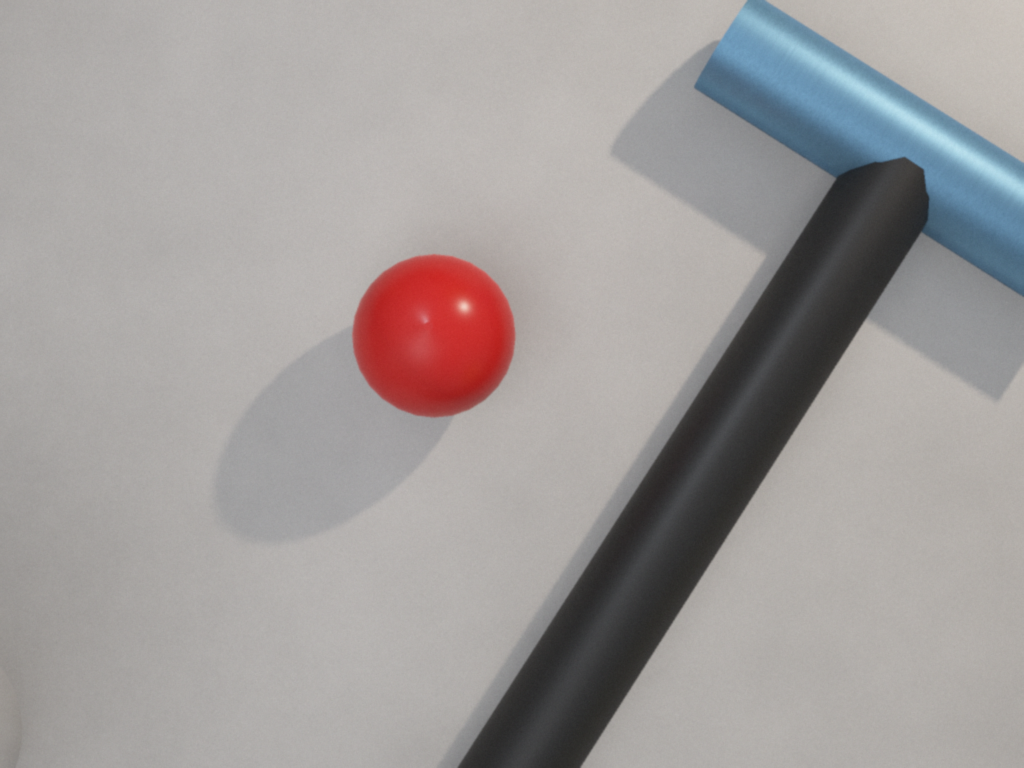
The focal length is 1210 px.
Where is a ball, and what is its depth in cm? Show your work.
Location: (434, 335)
Opposite edges: (376, 278), (491, 392)
Size in the image = sqrt((491 - 376)^2 + (392 - 278)^2) = 162 px
True size ≈ 3.8 cm
Distance = focal length * true size / size in the image = 1210 * 3.8 / 162 = 28.4 cm
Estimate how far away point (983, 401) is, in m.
0.313
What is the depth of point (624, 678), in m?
0.286
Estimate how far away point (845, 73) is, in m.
0.293
